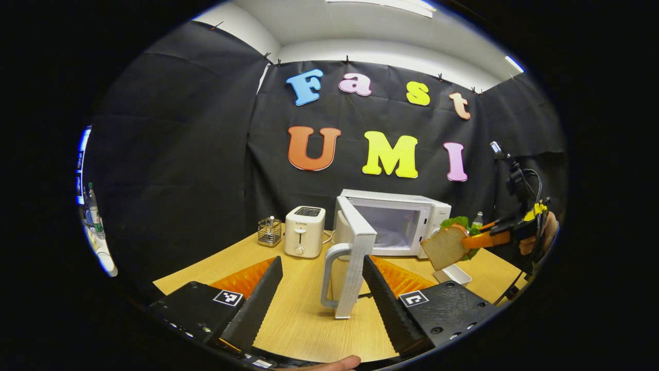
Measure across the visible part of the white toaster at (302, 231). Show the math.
Real size ≈ 12.3 cm
Endpoints: (285, 230), (323, 233)
Size in pixels = √((323 - 285)² + (233 - 230)²) = 38 px
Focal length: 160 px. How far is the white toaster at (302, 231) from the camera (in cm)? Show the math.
Depth = focal length × real size / size in pixels = 160 × 12.3 / 38 = 51.8 cm
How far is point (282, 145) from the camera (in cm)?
91.0
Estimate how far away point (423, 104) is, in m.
0.825
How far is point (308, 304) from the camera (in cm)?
27.5
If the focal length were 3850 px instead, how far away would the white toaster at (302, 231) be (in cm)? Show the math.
Depth = focal length × real size / size in pixels = 3850 × 12.3 / 38 = 1246.2 cm
